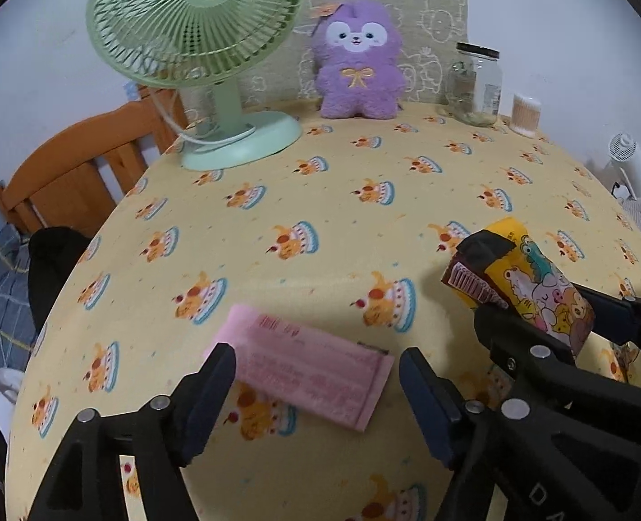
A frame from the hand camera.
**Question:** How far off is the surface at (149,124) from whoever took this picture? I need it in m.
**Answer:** 0.431 m

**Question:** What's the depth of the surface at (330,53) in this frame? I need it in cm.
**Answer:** 32.8 cm

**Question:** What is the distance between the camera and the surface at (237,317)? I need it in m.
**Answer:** 0.154 m

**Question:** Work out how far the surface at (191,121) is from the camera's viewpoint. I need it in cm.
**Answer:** 47.2 cm

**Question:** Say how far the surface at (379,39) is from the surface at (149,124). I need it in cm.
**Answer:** 44.8 cm

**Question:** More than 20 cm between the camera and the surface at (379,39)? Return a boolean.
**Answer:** True

